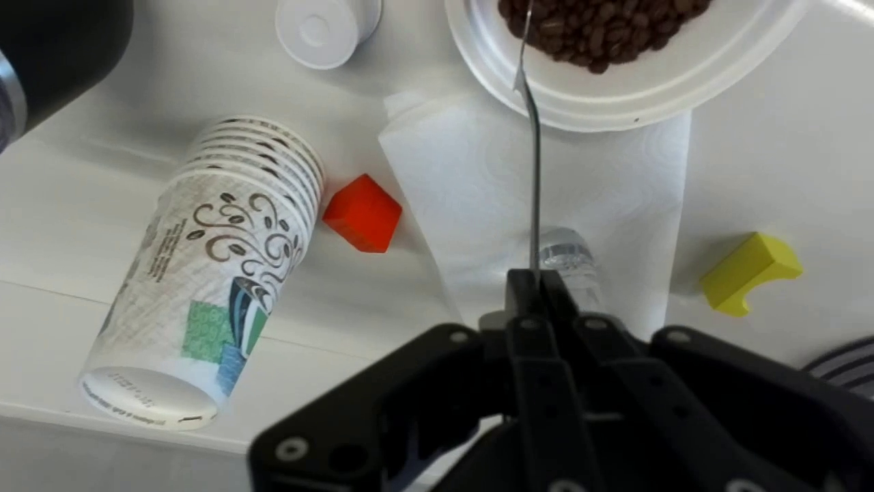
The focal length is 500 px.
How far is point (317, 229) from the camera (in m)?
0.385
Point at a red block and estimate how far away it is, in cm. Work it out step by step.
Position in the image: (362, 214)
Endpoints: (338, 192), (392, 236)
Apparent span = √((392 − 338)² + (236 − 192)²) = 70 px
Real span ≈ 4.9 cm
Depth = focal length × real span / apparent span = 500 × 4.9 / 70 = 35.0 cm
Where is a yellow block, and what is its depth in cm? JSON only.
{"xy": [763, 260], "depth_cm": 35.9}
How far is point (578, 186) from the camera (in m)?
0.332
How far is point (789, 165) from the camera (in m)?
0.326
